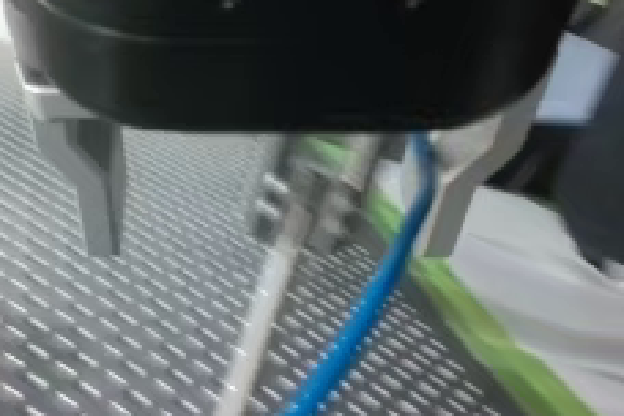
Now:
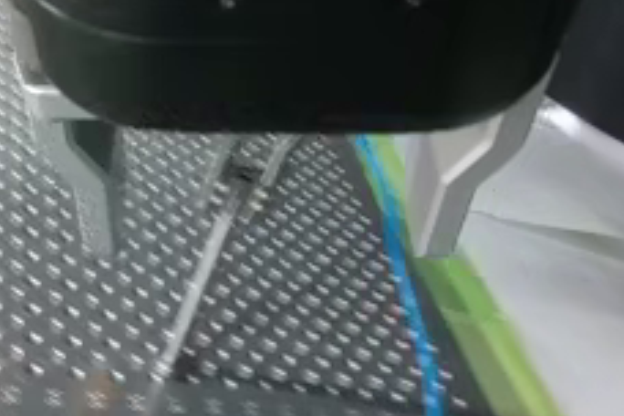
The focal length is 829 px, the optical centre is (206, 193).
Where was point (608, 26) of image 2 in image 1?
out of view
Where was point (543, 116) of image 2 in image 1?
out of view
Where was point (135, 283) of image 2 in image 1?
[132, 415]
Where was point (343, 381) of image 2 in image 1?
out of view
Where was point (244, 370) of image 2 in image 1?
out of view
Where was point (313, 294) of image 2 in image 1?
out of view
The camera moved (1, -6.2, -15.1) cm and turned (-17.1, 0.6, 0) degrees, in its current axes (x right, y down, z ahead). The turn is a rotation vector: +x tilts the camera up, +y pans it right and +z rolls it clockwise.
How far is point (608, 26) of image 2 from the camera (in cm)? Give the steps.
Match in image 1: out of view, so can't triangulate
Depth ≈ 90.2 cm
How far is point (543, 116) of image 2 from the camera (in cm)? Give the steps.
Match in image 1: out of view, so can't triangulate
Depth ≈ 94.7 cm
